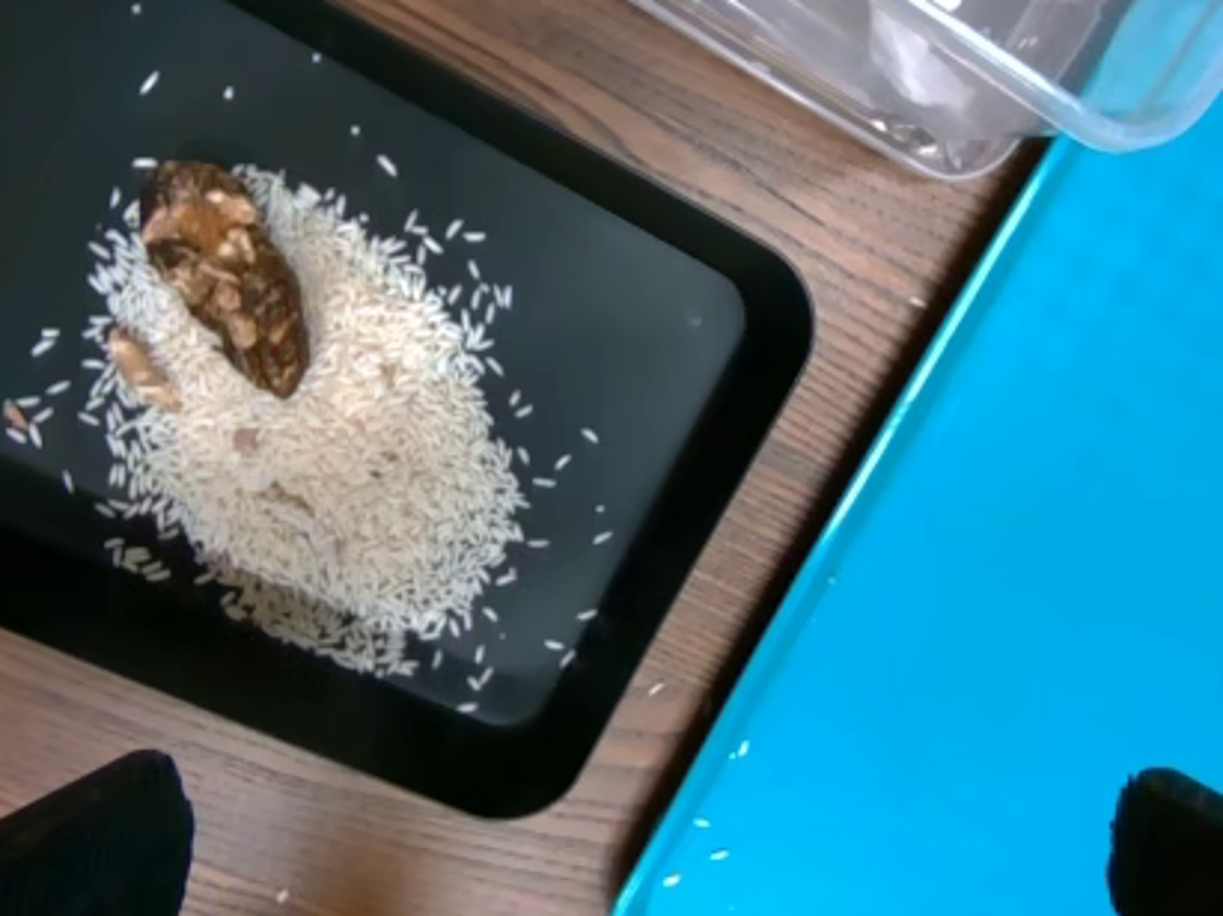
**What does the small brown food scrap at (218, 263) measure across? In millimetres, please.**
roughly 27 millimetres

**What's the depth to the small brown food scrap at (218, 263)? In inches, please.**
Estimated at 10.1 inches.

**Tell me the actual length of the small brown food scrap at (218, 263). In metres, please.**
around 0.067 metres

